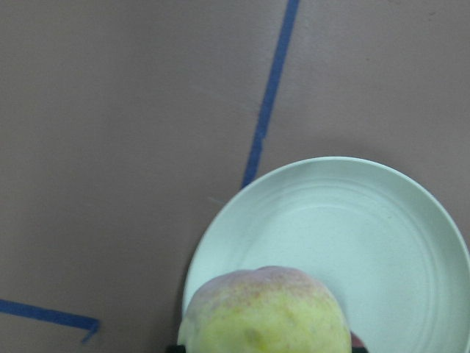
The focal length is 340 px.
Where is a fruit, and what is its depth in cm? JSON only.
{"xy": [272, 309], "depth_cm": 15.5}
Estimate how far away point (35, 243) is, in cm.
27.3
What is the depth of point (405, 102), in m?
0.30
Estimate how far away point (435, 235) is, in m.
0.28
